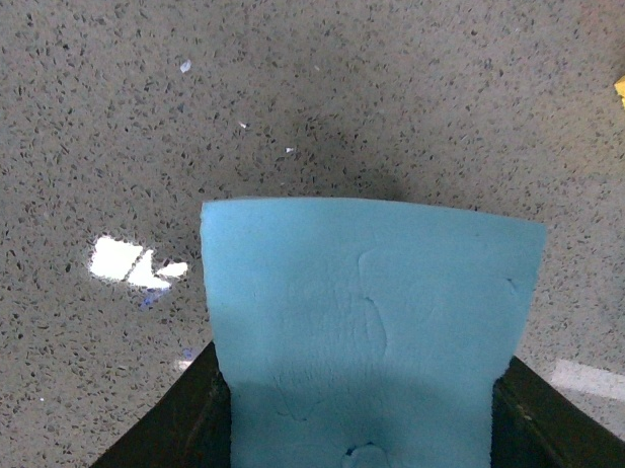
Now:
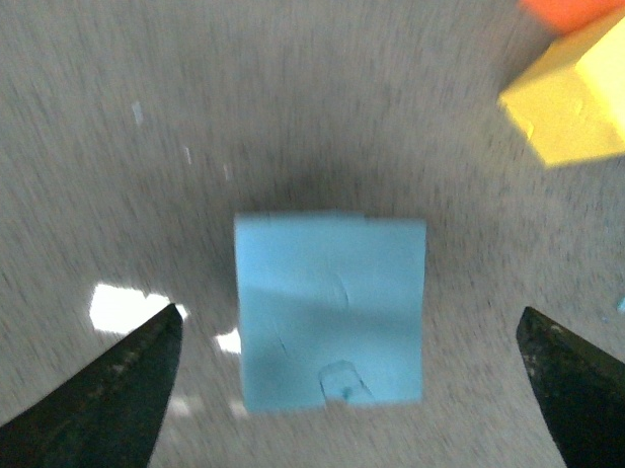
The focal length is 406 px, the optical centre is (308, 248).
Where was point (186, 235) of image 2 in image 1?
hidden
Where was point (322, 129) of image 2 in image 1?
[407, 109]
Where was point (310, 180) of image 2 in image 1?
[387, 172]
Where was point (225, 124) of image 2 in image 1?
[293, 95]
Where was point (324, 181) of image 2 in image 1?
[403, 174]
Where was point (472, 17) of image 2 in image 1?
out of view
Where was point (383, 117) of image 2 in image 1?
[479, 99]
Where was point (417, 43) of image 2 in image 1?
[530, 7]
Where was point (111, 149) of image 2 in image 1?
[155, 119]
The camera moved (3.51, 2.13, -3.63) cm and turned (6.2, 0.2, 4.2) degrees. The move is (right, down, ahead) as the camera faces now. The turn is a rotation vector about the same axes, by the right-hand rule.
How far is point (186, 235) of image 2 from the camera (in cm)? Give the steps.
Match in image 1: hidden, so can't triangulate
Depth by eye ≈ 22.8 cm
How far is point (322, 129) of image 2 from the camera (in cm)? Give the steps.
Match in image 1: (407, 109)
Lens distortion: small
With the camera's turn undone = (407, 109) rotated by (-6.2, -0.2, -4.2) degrees = (394, 150)
Parallax in x = 394 - 322 = 72 px
Pixels from centre = 394 - 308 = 86 px
Depth = (focal length · move right - pixels from centre · move ahead) / parallax = (406 · 3.51 - 86 · (-3.63)) / 72 = (1425.06 - (-312.18)) / 72 = 1737.24 / 72 = 24.1 cm
